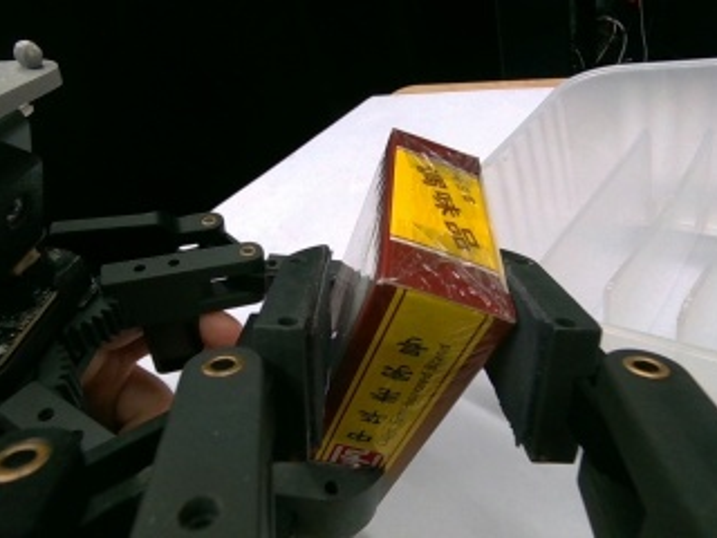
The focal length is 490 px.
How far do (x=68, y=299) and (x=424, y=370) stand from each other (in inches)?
4.00

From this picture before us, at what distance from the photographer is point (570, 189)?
271 millimetres

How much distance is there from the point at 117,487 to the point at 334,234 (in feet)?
1.120

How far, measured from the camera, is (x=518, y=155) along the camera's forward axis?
234mm

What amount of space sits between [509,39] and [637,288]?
1.410 meters

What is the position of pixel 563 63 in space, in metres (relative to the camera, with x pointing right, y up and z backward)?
(0.649, 0.648, -1.526)

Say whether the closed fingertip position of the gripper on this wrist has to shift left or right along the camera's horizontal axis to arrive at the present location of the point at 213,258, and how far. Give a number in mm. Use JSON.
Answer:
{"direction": "left", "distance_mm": 54}

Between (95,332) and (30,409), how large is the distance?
0.111ft

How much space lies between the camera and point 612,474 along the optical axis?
0.222 ft

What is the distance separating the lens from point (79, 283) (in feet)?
0.456

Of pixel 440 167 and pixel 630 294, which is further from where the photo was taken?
pixel 630 294

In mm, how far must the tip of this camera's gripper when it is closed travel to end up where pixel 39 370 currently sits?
92

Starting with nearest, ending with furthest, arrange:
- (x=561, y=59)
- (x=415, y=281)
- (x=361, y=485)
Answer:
(x=415, y=281), (x=361, y=485), (x=561, y=59)

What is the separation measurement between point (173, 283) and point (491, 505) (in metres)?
0.148

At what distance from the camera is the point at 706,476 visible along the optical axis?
0.169 ft

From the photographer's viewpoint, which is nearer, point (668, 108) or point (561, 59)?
point (668, 108)

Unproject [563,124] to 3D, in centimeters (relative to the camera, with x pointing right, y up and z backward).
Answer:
(10.9, 7.7, -25.8)

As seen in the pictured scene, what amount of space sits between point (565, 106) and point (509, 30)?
1314mm

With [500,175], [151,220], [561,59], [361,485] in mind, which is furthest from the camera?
[561,59]

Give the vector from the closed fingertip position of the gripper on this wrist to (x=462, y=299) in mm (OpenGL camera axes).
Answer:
(8, 1, 28)

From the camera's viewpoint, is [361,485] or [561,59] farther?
[561,59]

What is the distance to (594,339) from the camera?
72 mm

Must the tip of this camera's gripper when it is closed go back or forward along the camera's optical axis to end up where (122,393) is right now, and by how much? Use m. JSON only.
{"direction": "forward", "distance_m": 0.063}

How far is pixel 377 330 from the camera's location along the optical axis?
8.6 centimetres

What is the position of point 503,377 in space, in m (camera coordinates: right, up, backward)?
(0.025, -0.019, -0.084)

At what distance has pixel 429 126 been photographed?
1.671 feet

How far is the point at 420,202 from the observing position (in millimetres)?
99
